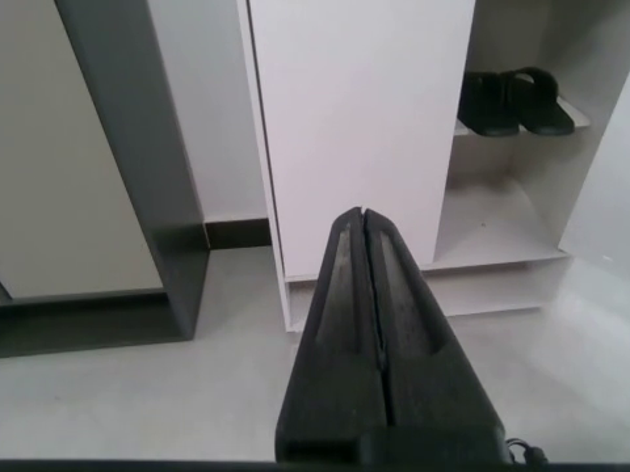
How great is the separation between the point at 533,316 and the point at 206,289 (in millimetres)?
596

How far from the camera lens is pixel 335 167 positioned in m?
0.535

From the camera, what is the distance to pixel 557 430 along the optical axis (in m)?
0.589

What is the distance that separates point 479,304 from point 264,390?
381 mm

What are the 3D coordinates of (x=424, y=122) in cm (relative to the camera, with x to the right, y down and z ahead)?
(13.0, -13.4, 50.3)

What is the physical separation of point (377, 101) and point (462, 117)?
17.4 cm

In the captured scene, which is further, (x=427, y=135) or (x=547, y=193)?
(x=547, y=193)

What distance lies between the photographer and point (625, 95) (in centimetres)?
50.2

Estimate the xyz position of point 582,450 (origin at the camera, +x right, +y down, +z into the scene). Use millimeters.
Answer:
(371, 298, 568)

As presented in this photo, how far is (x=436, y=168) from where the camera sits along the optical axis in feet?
1.777

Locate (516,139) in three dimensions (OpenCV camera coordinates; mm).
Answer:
(380, -181, 789)

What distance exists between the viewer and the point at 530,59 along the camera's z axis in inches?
27.75

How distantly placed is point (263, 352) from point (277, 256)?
18.6 centimetres

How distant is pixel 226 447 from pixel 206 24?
62.6 centimetres

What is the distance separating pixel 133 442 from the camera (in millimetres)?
602

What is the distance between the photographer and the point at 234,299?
796 mm

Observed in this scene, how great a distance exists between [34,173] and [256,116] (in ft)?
0.903

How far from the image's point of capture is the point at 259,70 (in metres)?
0.457

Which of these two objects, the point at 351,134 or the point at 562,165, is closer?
the point at 351,134

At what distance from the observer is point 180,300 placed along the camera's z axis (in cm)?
68.4
